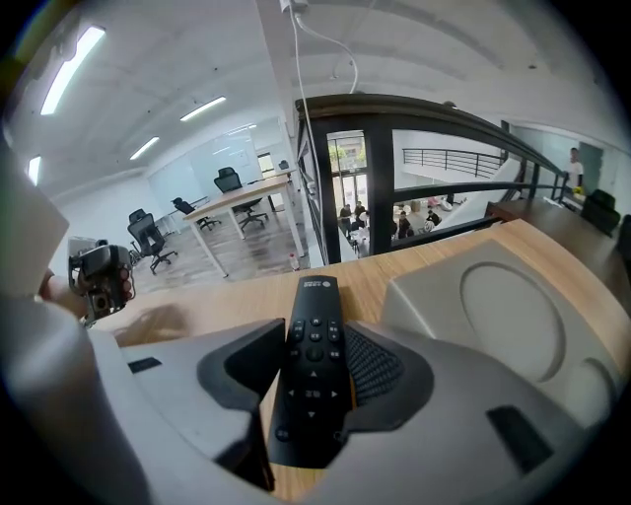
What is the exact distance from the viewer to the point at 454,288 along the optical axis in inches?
2.62

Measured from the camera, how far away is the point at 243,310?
163 millimetres

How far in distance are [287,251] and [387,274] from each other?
1.71 m

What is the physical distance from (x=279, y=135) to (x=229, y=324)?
4961 millimetres

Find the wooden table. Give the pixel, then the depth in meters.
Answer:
(216,302), 0.178 meters

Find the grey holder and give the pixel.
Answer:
(514, 316)

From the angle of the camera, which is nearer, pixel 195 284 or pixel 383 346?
pixel 383 346

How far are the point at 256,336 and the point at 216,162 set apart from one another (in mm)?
5417

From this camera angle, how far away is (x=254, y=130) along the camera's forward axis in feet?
11.27

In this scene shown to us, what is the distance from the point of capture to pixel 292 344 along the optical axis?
0.310 feet

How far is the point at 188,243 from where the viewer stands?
2.89 metres

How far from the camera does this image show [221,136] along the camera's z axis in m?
3.31

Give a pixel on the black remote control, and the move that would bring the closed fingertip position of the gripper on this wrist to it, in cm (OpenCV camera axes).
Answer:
(312,361), offset (0.3, 2.0, -2.4)

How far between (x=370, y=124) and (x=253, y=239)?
7.646 feet

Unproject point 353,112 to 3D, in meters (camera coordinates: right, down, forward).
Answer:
(0.071, -0.272, 0.232)

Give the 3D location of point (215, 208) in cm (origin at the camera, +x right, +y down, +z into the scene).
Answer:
(-86.3, -34.1, 108.8)

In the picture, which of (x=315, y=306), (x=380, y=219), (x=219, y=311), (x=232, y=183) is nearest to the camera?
(x=315, y=306)

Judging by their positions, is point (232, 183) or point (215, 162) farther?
point (215, 162)

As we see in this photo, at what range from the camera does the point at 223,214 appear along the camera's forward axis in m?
4.28

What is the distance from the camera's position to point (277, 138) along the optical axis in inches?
144.48
